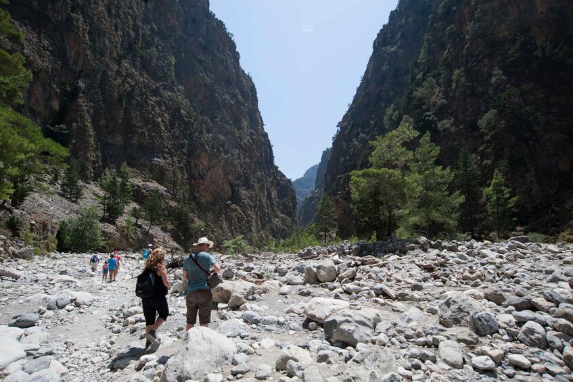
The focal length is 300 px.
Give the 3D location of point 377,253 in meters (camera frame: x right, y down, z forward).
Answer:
(5.03, 3.42, 16.25)

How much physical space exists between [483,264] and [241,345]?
866cm

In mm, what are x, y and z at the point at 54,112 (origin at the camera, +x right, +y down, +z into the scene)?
(-39192, -13254, 49875)

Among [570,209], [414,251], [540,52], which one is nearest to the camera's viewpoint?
[414,251]

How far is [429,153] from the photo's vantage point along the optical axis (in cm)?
2456

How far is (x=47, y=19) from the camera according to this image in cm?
5078

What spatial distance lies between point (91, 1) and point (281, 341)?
7801 centimetres

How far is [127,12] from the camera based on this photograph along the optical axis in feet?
230

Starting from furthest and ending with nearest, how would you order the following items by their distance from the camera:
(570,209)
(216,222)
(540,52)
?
(216,222), (540,52), (570,209)

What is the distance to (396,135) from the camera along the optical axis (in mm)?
20750

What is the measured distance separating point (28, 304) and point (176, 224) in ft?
170

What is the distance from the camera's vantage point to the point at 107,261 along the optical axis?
552 inches

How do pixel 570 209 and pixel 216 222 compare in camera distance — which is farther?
pixel 216 222

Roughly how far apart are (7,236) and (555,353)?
23.7 meters

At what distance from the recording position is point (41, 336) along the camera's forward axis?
536 centimetres

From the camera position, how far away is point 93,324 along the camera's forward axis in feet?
22.1

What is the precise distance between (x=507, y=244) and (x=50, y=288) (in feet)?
56.7

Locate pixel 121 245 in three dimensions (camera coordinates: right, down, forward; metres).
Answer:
(-22.12, 7.25, 39.56)

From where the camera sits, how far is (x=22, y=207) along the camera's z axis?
880 inches

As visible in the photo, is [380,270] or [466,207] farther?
[466,207]

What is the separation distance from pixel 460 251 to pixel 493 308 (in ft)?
26.5

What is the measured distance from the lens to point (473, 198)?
3534 cm

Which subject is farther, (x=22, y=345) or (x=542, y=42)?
(x=542, y=42)
